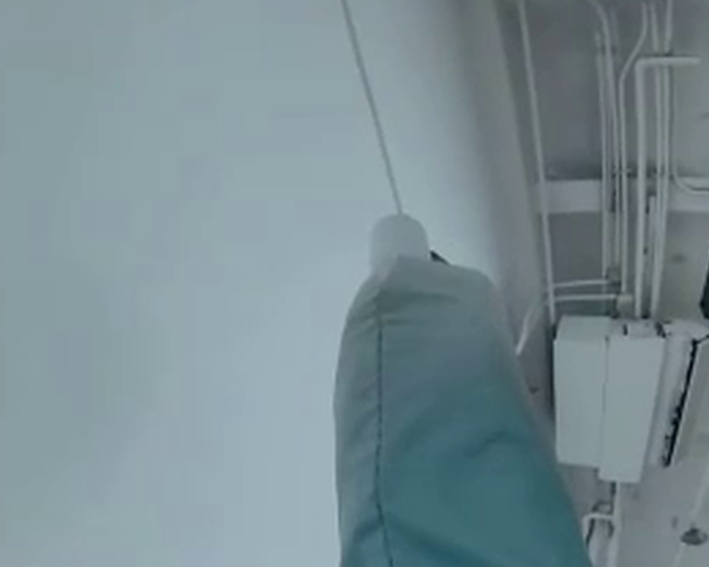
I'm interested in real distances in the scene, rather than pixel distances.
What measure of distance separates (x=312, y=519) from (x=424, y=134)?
39.90 inches

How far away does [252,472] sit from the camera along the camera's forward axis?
628mm

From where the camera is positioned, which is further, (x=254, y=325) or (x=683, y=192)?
(x=683, y=192)

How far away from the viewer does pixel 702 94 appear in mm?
1389

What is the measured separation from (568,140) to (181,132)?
5.333ft

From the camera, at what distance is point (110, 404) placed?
19.01 inches

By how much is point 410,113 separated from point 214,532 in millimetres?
1051

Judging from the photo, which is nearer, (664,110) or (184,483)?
(184,483)

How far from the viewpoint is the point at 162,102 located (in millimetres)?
581

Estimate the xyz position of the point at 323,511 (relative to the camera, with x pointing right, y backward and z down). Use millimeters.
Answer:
(-81, -734, 429)

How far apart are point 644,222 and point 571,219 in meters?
0.356

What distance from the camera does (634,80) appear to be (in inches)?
55.58

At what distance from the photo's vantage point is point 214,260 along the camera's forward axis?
636mm

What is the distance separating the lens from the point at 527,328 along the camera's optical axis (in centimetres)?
189.1

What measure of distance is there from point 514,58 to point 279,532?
1.767m

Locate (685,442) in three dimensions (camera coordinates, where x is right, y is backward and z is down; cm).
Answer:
(173.6, -159.7, 75.9)

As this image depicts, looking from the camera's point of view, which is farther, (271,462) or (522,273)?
(522,273)

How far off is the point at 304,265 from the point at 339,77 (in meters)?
0.412

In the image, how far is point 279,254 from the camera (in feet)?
2.433

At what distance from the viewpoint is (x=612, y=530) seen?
6.378 feet

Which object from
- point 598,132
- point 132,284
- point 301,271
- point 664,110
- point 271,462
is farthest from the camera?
point 598,132

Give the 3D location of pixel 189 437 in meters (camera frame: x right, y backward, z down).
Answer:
(-0.238, -0.558, 0.198)

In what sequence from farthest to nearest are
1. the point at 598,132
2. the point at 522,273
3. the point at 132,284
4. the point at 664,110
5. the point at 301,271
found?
the point at 522,273, the point at 598,132, the point at 664,110, the point at 301,271, the point at 132,284
